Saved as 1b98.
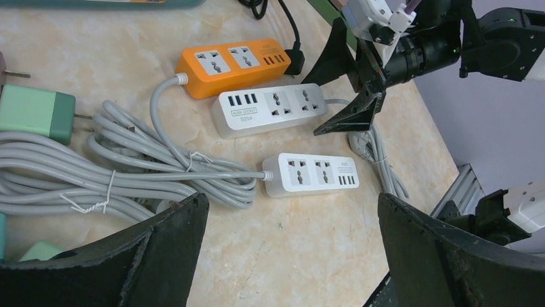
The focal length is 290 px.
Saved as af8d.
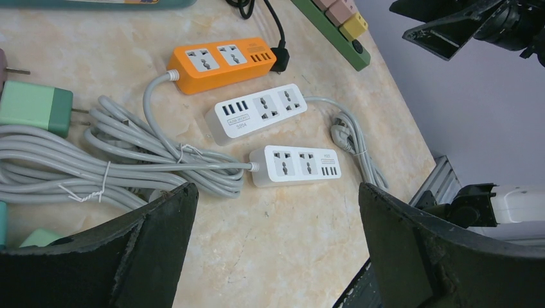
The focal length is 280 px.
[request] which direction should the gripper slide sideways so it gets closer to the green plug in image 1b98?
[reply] left
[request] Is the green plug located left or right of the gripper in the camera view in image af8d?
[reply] left
